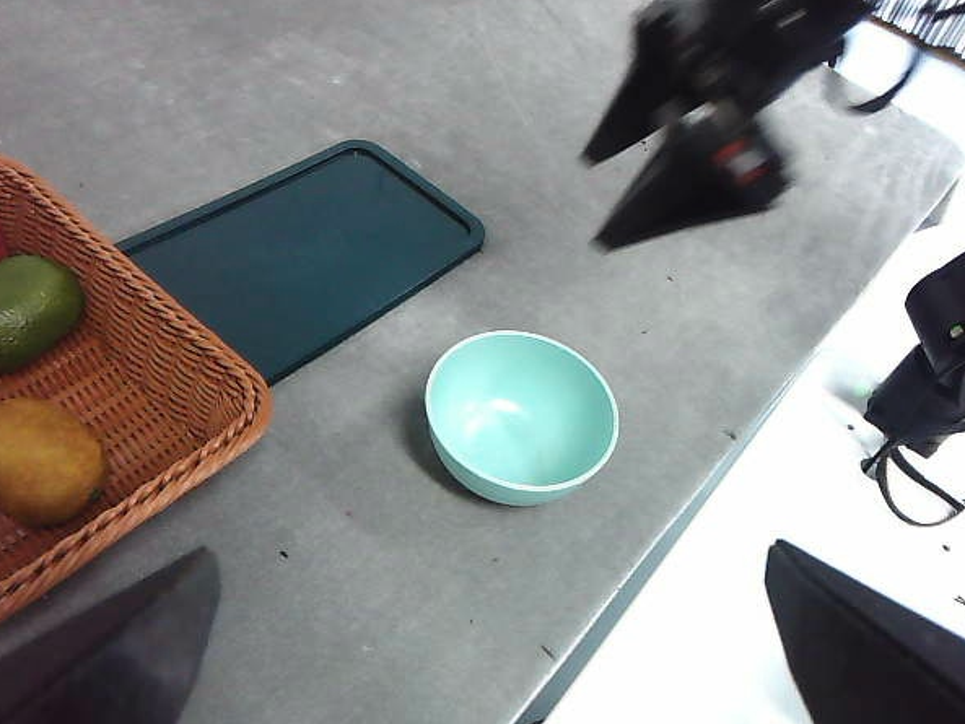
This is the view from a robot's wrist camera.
> Would you say the wicker basket at (x=170, y=401) is less than 19 cm from the gripper's fingertips?
a: Yes
b: No
b
> Please report the left/right offset of the green fruit at (x=21, y=303) from the gripper.
a: 26.9 cm to the left
b: 26.9 cm to the right
a
> gripper axis vs the bowl at (x=521, y=414): inside 5.1 cm?
a: Yes
b: No
b
> After going 50 cm forward, am I still short of the green fruit at (x=21, y=303)?
a: No
b: Yes
a
